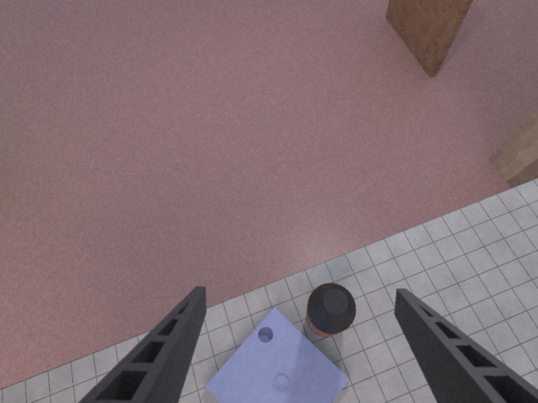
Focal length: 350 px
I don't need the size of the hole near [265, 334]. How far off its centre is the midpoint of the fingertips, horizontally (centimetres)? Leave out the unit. 6.3
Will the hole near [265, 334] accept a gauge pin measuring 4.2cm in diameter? No.
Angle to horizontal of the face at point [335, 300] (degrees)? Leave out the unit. 0
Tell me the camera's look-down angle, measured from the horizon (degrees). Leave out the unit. 67
